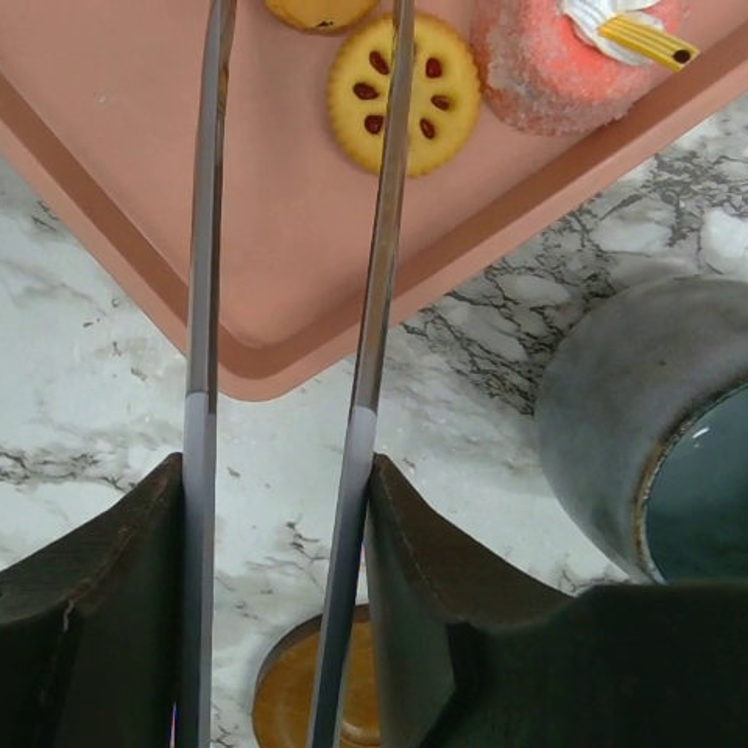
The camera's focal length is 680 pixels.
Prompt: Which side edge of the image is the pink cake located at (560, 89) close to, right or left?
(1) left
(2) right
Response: 2

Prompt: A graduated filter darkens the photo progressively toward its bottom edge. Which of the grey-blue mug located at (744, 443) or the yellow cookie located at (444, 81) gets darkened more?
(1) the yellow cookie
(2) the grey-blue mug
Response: 2

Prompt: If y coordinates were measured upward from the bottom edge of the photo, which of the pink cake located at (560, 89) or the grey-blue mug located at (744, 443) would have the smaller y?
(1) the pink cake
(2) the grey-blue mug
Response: 2

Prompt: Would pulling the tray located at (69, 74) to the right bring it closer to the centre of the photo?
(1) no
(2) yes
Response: 2

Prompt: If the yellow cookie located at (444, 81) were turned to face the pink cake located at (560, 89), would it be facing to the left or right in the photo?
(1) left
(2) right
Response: 2

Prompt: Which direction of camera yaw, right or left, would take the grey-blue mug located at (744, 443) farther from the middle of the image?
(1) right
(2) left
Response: 2

